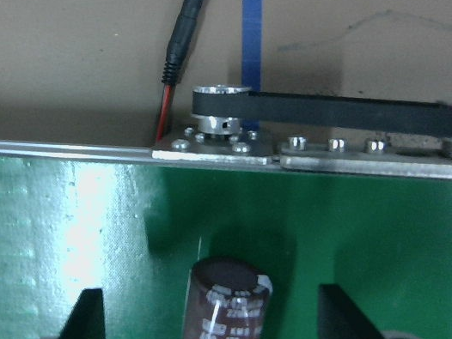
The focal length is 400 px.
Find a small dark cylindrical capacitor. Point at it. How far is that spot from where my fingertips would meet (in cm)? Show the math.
Where the fingertips would meet: pixel (209, 298), depth ~ 16.0 cm
Small dark cylindrical capacitor: pixel (229, 291), depth ~ 14.0 cm
Ahead = object depth - fingertip depth = 14.0 - 16.0 = -2.0 cm
Right of the fingertips ~ 0.6 cm
Down from the fingertips ~ -1.0 cm
Straight-line distance = sqrt(ahead**2 + right**2 + down**2) = sqrt((-2.0)**2 + 0.6**2 + (-1.0)**2) = 2.3 cm
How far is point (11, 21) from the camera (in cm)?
22.6
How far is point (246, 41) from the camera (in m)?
0.21
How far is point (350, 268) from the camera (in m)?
0.15
